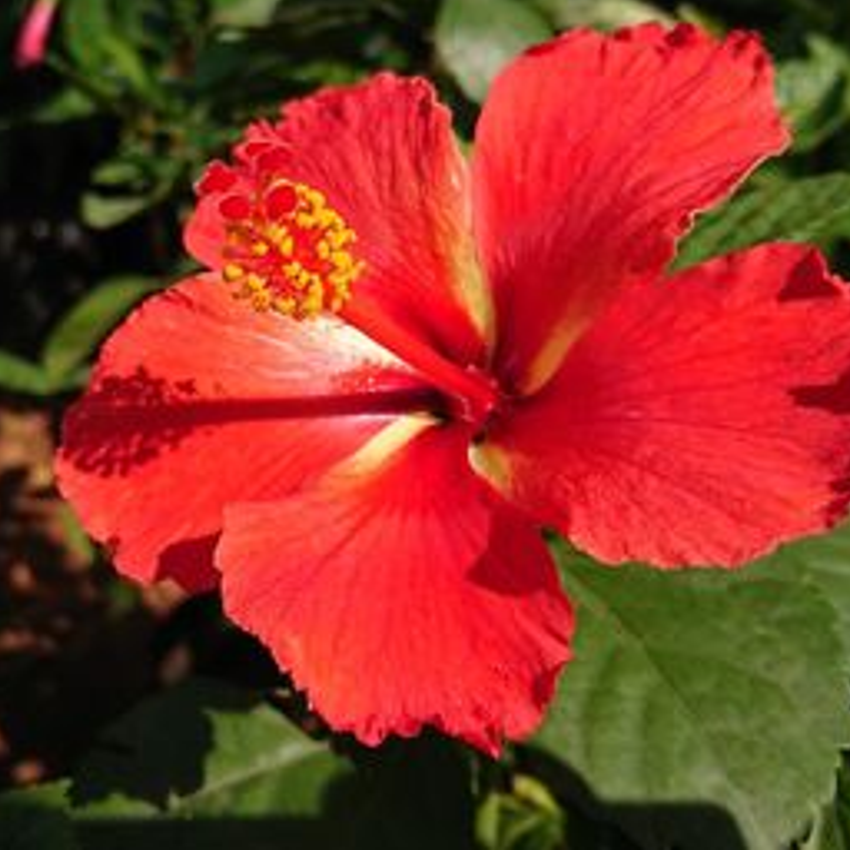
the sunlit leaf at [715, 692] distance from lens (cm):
28.1
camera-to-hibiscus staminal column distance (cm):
28.3
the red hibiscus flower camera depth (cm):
29.7
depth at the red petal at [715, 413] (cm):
25.7
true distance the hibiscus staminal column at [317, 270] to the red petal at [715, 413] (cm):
6.2
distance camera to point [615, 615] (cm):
29.5
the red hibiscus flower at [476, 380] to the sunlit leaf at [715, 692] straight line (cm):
5.9
